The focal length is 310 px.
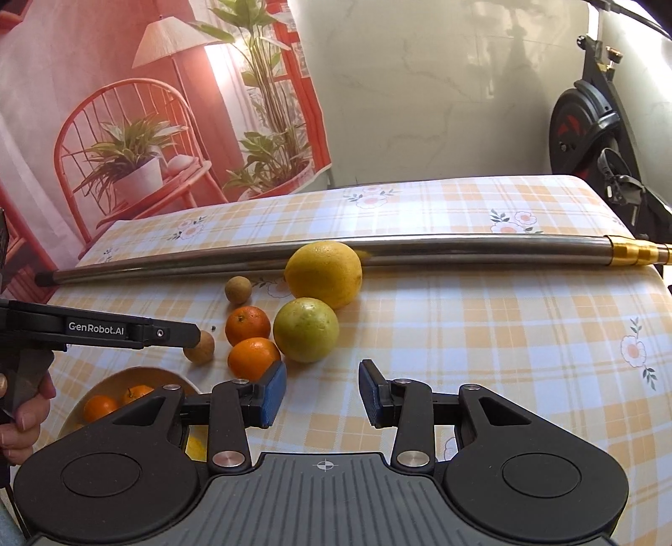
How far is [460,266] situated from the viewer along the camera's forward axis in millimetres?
264

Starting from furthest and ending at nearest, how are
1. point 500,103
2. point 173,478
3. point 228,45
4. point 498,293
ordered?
point 500,103, point 228,45, point 498,293, point 173,478

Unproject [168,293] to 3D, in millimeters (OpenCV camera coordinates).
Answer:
(-182, -1, 346)

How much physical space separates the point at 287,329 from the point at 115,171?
73.2 centimetres

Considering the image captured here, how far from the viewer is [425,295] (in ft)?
0.83

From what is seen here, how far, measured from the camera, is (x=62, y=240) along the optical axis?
1.904 ft

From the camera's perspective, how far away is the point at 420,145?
1.19m

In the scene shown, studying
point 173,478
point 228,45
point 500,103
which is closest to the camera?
point 173,478

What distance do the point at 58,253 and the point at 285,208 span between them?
632 millimetres

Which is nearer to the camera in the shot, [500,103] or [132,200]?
[132,200]

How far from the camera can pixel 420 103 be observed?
1.06 meters

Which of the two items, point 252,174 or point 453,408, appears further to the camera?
point 252,174

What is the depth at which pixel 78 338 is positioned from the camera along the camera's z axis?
0.423 feet

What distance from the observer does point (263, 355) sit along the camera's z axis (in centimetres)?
21.7

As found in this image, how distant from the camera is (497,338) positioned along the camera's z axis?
207 mm

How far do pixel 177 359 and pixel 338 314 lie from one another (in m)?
0.16

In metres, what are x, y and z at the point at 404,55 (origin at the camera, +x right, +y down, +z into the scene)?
(0.323, -0.929, 0.930)

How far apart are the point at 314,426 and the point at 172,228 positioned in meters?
0.41

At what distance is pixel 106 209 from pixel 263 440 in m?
0.76

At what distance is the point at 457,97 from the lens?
1.00m

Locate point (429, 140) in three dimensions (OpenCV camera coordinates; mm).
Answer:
(458, -654, 1165)

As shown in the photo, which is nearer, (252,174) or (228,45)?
(228,45)

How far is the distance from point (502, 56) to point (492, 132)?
0.36 m
